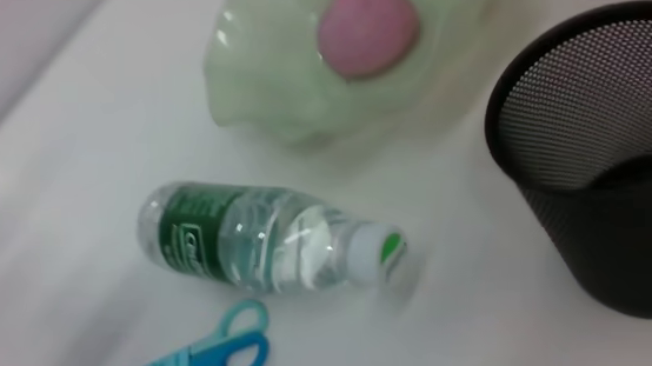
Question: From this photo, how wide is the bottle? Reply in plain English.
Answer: Approximately 58 millimetres.

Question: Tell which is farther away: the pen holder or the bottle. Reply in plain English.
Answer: Looks like the bottle.

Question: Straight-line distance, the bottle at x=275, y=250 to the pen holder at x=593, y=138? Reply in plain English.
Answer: Best guess: 160 millimetres.

